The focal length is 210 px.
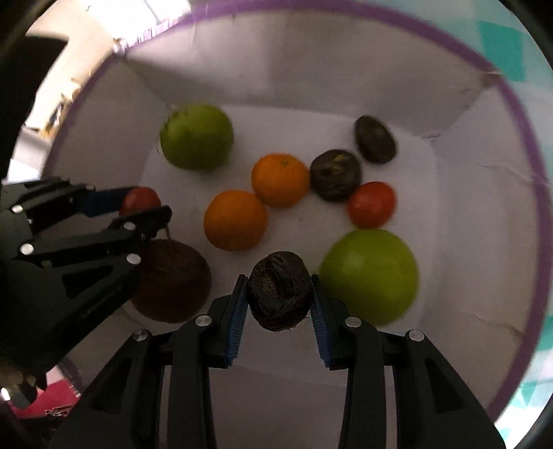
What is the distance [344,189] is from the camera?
5.69 inches

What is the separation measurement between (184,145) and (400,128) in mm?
184

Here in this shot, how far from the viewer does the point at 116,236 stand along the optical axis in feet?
0.27

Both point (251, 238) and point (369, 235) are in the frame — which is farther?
point (251, 238)

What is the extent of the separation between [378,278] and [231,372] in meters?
0.14

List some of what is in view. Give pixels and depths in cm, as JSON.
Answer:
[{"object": "dark fruit", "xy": [279, 292], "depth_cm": 10.2}]

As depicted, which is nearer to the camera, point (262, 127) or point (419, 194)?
point (419, 194)

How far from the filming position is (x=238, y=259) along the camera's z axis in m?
0.17

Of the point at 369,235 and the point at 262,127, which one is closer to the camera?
the point at 369,235

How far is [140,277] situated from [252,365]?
12.5 centimetres

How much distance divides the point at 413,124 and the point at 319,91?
0.09m

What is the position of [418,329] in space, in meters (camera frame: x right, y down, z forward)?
(0.116, 0.082, 0.134)

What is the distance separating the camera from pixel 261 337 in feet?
0.51

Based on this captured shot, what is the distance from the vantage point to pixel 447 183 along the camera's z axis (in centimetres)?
13.6

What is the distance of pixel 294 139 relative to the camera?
0.17m

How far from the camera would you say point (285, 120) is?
17.6 centimetres

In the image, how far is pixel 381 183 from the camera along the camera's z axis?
0.439 feet

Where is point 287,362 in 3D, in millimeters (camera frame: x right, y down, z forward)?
(7, 108, 149)
